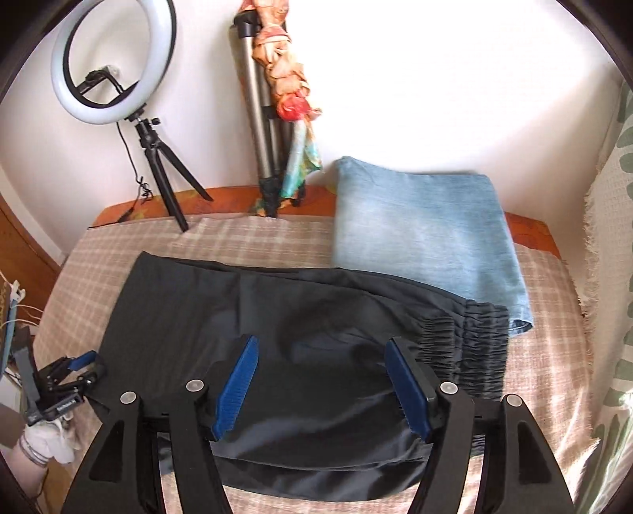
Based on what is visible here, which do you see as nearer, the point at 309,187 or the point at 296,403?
the point at 296,403

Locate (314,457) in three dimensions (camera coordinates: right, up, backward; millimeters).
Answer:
(-4, -154, -161)

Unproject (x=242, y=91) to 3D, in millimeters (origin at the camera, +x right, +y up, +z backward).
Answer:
(-111, 262, -268)

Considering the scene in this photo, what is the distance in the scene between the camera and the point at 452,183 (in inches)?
12.12

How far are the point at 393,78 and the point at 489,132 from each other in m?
0.159

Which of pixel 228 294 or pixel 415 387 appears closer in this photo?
pixel 415 387

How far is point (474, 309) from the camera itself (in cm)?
18.7

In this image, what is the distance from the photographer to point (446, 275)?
0.796 feet

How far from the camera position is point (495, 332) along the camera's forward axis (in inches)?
6.43

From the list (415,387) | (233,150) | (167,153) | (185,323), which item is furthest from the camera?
(233,150)

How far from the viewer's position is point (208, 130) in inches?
12.93

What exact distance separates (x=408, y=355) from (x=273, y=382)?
0.168 m

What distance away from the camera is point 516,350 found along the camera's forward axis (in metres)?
0.212

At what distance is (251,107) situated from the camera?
0.228m

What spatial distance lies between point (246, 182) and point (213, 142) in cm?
10.2

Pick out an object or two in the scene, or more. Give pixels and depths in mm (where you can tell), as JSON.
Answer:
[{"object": "small black tripod", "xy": [163, 181], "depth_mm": 309}, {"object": "colourful scarf", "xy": [289, 87], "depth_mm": 208}, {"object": "silver tripod", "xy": [257, 119], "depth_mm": 240}, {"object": "ring light", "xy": [113, 59]}]

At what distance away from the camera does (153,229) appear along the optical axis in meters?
0.387

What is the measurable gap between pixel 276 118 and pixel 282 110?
29 millimetres
